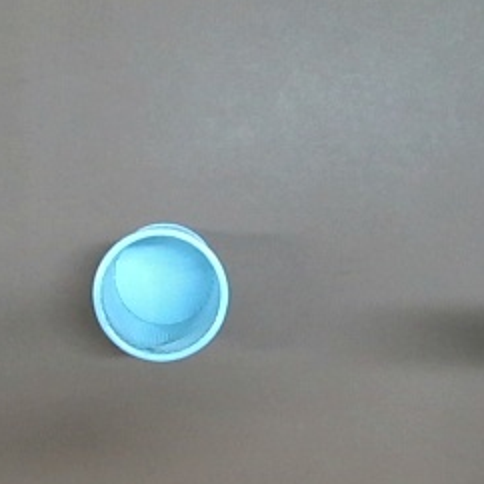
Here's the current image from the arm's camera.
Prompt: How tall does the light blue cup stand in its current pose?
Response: 2.6 inches

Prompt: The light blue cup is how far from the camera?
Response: 23.6 inches

